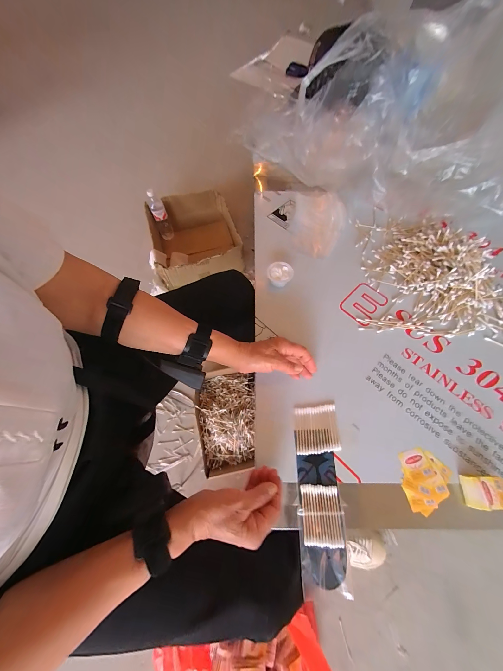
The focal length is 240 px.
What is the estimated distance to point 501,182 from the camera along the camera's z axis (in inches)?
19.85

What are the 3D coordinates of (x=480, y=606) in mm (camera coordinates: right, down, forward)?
(587, 696, 603)

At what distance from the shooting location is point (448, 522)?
341 mm

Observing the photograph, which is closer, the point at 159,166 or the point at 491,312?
the point at 491,312

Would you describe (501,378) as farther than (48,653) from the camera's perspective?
Yes

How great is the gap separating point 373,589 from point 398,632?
8.6 cm

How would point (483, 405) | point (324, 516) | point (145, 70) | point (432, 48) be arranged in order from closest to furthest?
point (324, 516)
point (483, 405)
point (432, 48)
point (145, 70)

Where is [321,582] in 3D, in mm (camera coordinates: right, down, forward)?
(92, 326, 311)

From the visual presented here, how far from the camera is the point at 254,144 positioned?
0.711m

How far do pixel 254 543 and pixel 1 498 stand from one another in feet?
0.794

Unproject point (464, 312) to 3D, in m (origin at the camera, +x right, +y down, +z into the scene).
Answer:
(0.416, -0.044, 0.460)

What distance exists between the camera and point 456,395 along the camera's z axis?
413mm

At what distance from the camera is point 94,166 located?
102.7 centimetres

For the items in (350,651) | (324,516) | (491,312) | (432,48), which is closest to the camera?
(324,516)

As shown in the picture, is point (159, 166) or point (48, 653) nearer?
point (48, 653)

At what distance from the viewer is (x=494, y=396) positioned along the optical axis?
413 millimetres

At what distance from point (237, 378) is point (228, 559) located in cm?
52.7

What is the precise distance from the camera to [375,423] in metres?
0.393

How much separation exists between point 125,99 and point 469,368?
1624mm

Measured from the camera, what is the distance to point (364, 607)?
63.6cm

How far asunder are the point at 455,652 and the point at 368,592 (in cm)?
20.3

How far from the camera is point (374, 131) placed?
2.060ft

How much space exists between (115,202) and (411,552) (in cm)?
164.8
